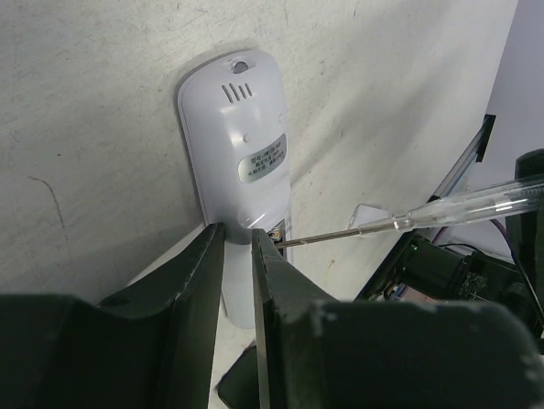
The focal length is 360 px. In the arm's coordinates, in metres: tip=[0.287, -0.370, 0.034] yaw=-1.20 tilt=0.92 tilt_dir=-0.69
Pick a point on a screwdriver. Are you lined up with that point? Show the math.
Screwdriver: pixel (516, 197)
Where the gripper would land if it went straight down: (235, 233)
Offset right in the image: about 0.075 m
Offset up in the image: about 0.018 m
Image right, in the arm's axes = (cos(yaw), sin(yaw)) = (cos(-1.20), sin(-1.20)) = (0.362, -0.932)
Image up, in the arm's axes = (-sin(yaw), cos(yaw)) = (0.932, 0.362)
Move = offset right * image right + offset up * image up = 0.075 * (0.362, -0.932) + 0.018 * (0.932, 0.362) = (0.044, -0.063) m
Target = tip + move = (0.287, -0.370) + (0.044, -0.063) = (0.331, -0.433) m
Length of the move = sqrt(0.044^2 + (-0.063)^2) = 0.077 m
Lined up (within 0.02 m)? 0.077 >= 0.02, so no
